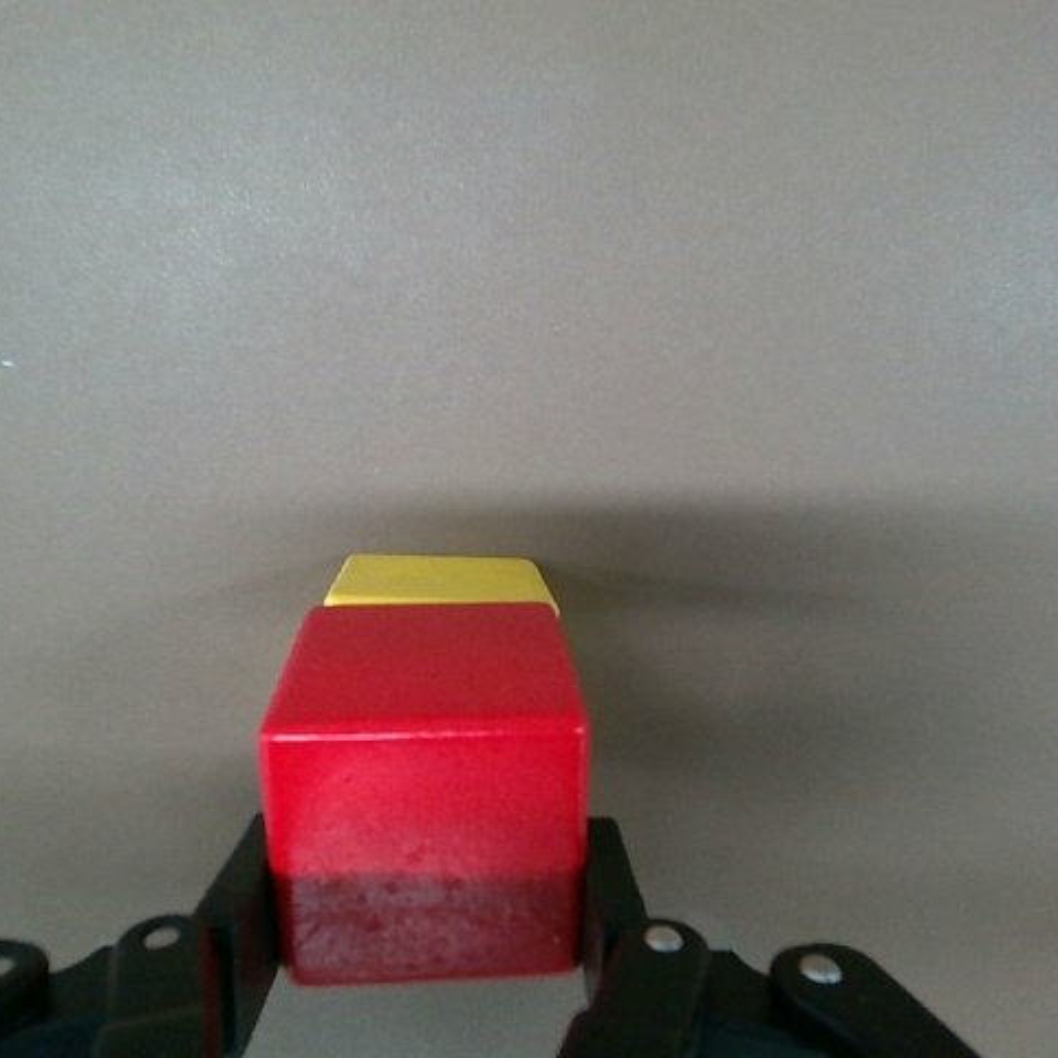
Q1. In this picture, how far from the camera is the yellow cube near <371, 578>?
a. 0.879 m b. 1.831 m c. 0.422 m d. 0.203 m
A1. d.

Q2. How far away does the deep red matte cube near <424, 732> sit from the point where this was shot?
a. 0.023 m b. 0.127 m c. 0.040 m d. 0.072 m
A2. b.

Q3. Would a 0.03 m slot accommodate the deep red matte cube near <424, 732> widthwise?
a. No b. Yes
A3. a.

